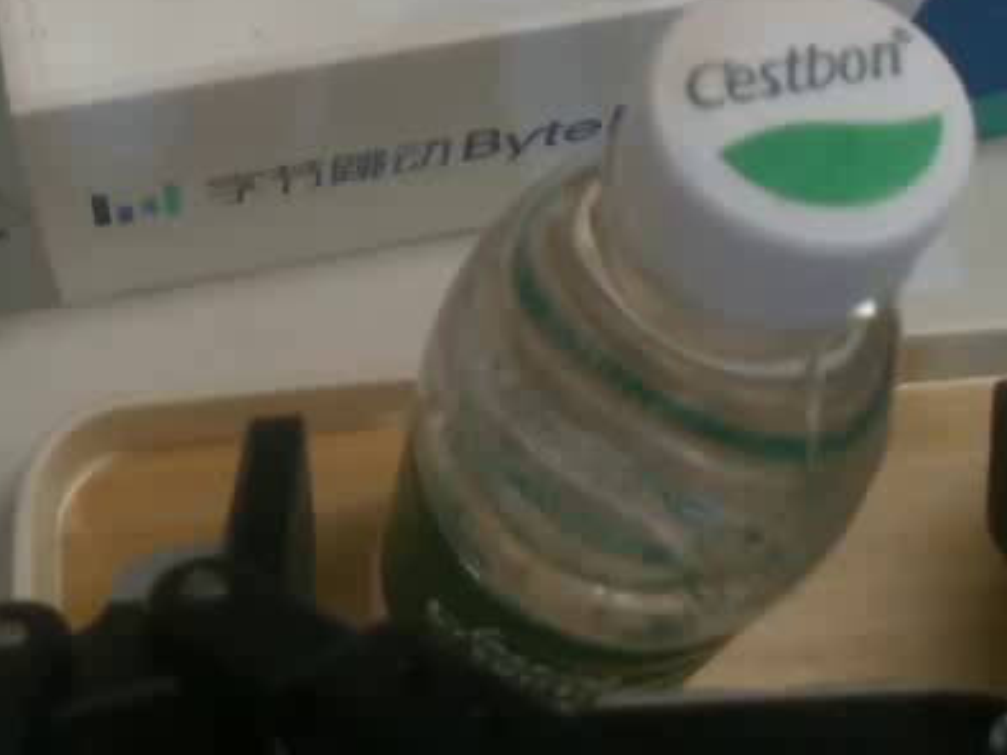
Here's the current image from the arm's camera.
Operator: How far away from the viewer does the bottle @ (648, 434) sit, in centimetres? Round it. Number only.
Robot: 16
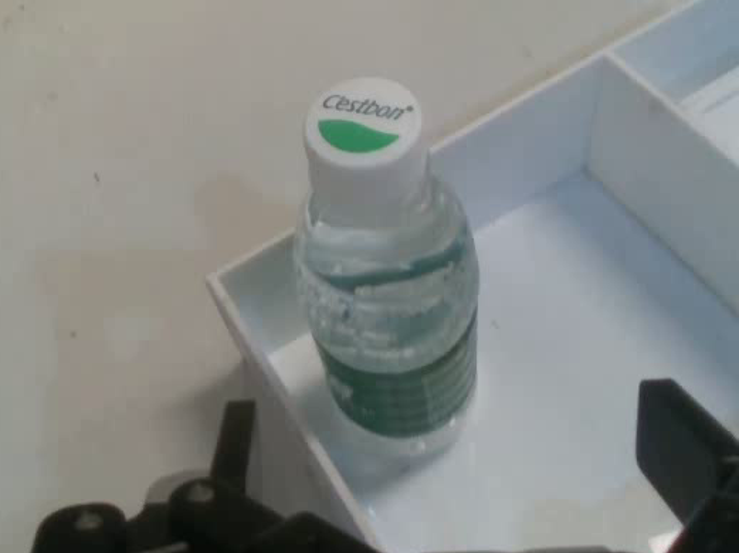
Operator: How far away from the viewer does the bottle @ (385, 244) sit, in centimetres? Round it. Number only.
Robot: 24
